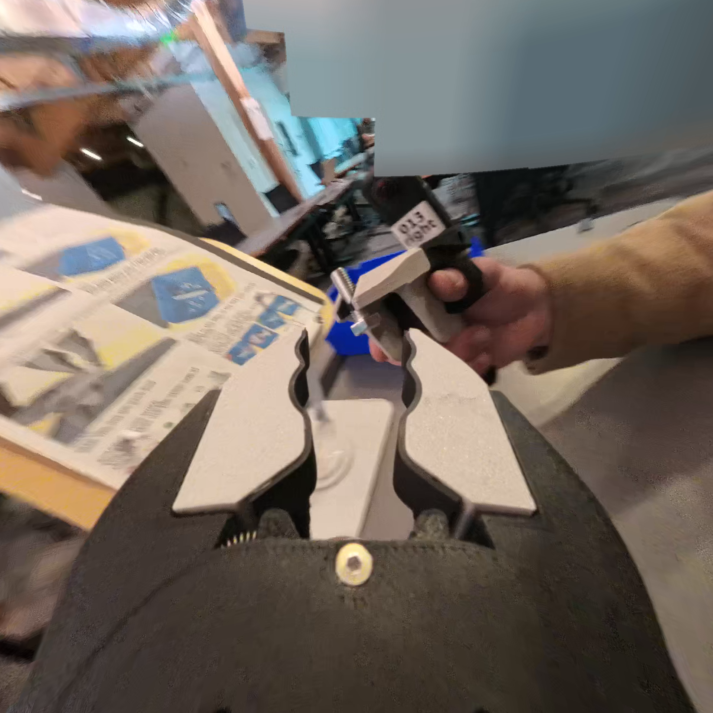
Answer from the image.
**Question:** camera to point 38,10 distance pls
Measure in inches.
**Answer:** ~90.9 inches

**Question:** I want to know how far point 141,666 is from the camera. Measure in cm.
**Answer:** ~3.9 centimetres

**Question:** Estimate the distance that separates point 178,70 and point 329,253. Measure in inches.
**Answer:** ~173.4 inches

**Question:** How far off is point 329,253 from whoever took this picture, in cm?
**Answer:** ~353.5 centimetres

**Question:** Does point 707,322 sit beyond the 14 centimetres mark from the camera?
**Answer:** Yes

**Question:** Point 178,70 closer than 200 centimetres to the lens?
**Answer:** No

